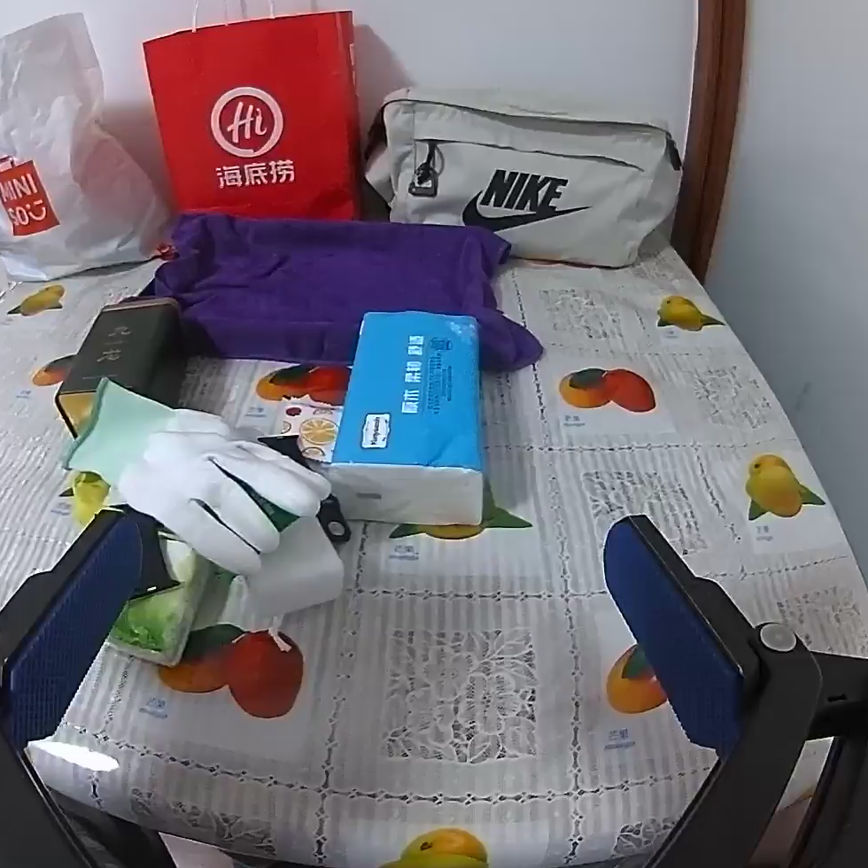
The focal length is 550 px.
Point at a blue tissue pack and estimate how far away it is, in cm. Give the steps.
Pixel: (408, 454)
Edge pixels: (342, 417), (480, 417)
Span in the image = 480 − 342 = 138 px
Actual span ≈ 8.4 cm
Distance from the camera = focal length × actual span ÷ span in the image = 550 × 8.4 ÷ 138 = 33.5 cm
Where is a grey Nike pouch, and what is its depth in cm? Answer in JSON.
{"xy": [571, 182], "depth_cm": 54.8}
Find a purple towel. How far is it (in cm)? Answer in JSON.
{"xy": [275, 290], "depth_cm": 55.9}
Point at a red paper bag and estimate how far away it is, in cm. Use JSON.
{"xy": [256, 103], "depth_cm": 55.7}
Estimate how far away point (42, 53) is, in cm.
44.4
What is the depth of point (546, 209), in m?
0.560
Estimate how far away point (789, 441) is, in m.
0.355
